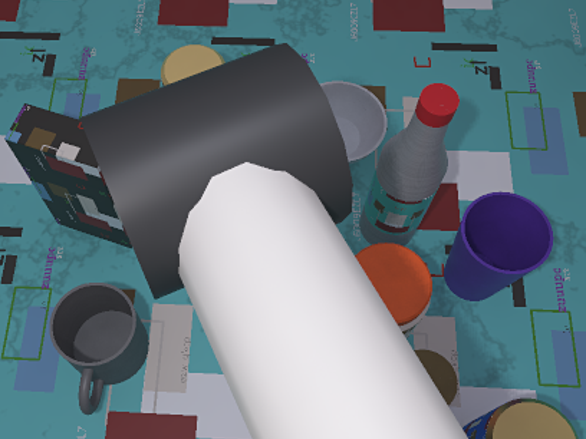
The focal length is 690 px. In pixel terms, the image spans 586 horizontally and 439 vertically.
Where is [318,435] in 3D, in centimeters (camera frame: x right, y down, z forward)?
(1.0, 8.3, 26.3)

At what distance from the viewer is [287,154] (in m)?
0.338

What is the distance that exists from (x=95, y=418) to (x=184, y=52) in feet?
1.226

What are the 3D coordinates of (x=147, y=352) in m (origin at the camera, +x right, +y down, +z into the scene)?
(-0.146, 0.133, 0.676)

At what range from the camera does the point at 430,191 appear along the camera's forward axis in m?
0.629

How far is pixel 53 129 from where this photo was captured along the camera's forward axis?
0.583 metres

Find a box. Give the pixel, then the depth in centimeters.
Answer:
(65, 172), 60.0 centimeters

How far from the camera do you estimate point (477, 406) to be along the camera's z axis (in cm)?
67.6

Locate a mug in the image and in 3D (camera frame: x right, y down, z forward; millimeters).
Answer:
(96, 336), at (-199, 119, 681)

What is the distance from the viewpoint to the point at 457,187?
2.555 ft

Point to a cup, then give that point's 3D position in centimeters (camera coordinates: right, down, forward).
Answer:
[499,243], at (20.6, 2.4, 71.1)

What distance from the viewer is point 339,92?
795 millimetres

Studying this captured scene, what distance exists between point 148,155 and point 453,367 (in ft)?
1.453

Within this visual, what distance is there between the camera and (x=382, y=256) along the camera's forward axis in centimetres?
58.5

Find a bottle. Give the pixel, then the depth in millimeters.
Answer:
(410, 170), 603 millimeters

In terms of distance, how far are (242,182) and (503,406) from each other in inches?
14.01

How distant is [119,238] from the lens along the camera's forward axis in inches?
27.99
